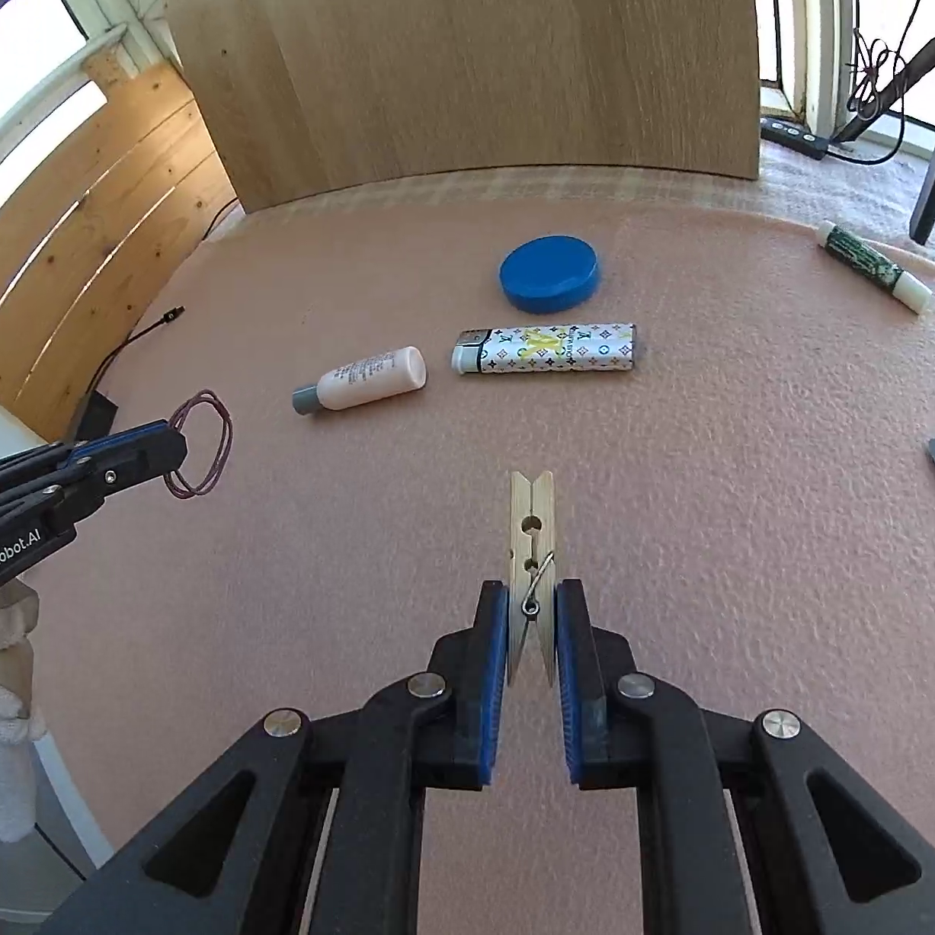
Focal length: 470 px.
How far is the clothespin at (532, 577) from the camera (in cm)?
12.0
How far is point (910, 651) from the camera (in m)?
0.116
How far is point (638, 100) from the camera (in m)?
0.225
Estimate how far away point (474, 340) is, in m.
0.210
